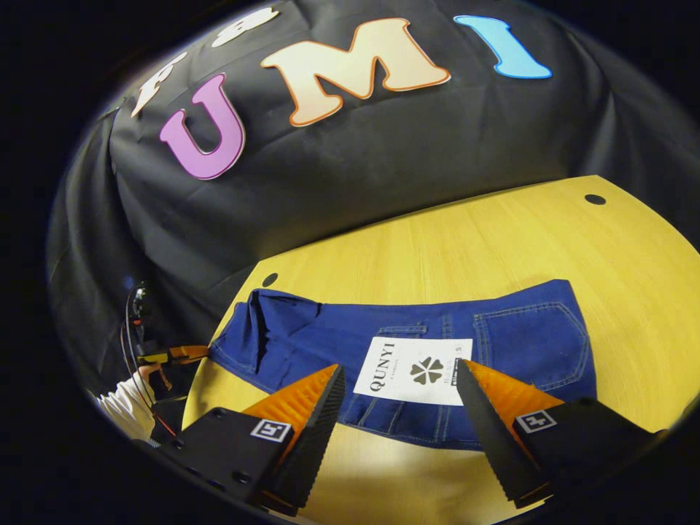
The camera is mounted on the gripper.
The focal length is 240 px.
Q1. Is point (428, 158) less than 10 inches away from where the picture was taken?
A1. No.

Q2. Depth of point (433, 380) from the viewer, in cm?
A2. 19.4 centimeters.

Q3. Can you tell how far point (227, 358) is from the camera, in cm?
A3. 41.5 centimeters.

